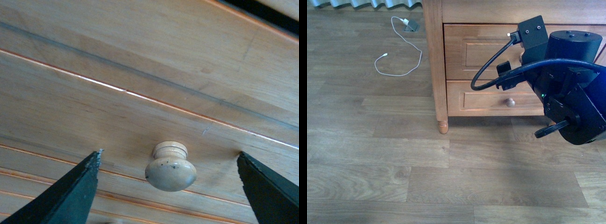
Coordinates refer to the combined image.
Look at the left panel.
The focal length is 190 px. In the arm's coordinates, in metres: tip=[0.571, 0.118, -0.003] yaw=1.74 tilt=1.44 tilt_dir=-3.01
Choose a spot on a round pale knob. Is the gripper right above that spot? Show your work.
Round pale knob: pixel (170, 173)
Where the gripper would land: (164, 156)
Offset right in the image ≈ 0.001 m
Offset up in the image ≈ -0.014 m
Image right, in the arm's axes = (cos(yaw), sin(yaw)) = (cos(1.74), sin(1.74)) = (-0.168, 0.986)
Image up, in the arm's axes = (-sin(yaw), cos(yaw)) = (-0.986, -0.168)
Move = offset right * image right + offset up * image up = 0.001 * (-0.168, 0.986) + (-0.014) * (-0.986, -0.168) = (0.014, 0.003) m
Target = tip + move = (0.571, 0.118) + (0.014, 0.003) = (0.585, 0.121) m
Length of the move = sqrt(0.014^2 + 0.003^2) = 0.014 m
Lined up (within 0.02 m)? 0.014 < 0.02, so yes
